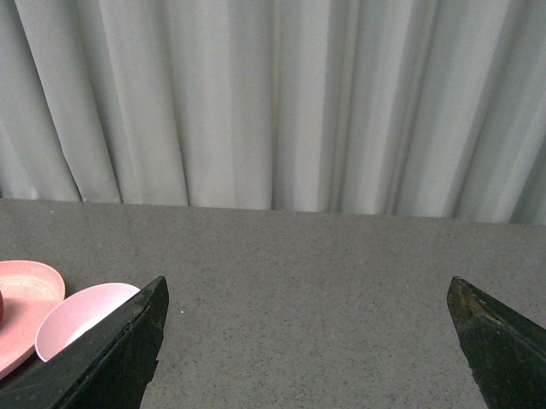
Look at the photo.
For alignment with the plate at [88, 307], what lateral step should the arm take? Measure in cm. left by 24.6 centimeters
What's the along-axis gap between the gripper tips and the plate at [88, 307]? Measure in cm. 23.4 centimeters
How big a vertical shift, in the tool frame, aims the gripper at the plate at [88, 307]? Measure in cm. down by 25.6 centimeters
